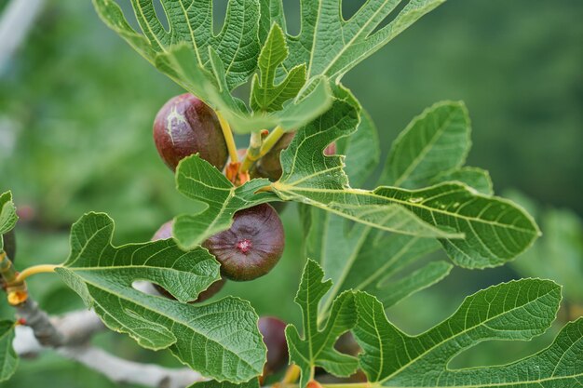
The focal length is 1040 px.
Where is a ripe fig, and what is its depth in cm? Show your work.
Location: (249, 244)
Endpoints: (221, 273), (277, 215)
Size in the image = √((277 - 221)² + (273 - 215)²) = 81 px
Real size ≈ 4.5 cm
Distance = focal length · real size / size in the image = 1040 · 4.5 / 81 = 57.8 cm
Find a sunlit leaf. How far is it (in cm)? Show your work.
Location: (159, 315)
Endpoints: (72, 241), (262, 364)
Size in the image = √((262 - 72)² + (364 - 241)²) = 226 px
Real size ≈ 12.5 cm
Distance = focal length · real size / size in the image = 1040 · 12.5 / 226 = 57.5 cm
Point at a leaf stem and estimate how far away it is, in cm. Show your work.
Location: (228, 137)
Endpoints: (218, 111), (237, 162)
Size in the image = √((237 - 218)² + (162 - 111)²) = 54 px
Real size ≈ 3.1 cm
Distance = focal length · real size / size in the image = 1040 · 3.1 / 54 = 59.7 cm
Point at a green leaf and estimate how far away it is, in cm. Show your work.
Location: (399, 207)
Endpoints: (281, 153), (525, 247)
Size in the image = √((525 - 281)² + (247 - 153)²) = 261 px
Real size ≈ 13.4 cm
Distance = focal length · real size / size in the image = 1040 · 13.4 / 261 = 53.4 cm
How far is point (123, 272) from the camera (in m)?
0.586
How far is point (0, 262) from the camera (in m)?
0.593
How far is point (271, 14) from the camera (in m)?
0.591
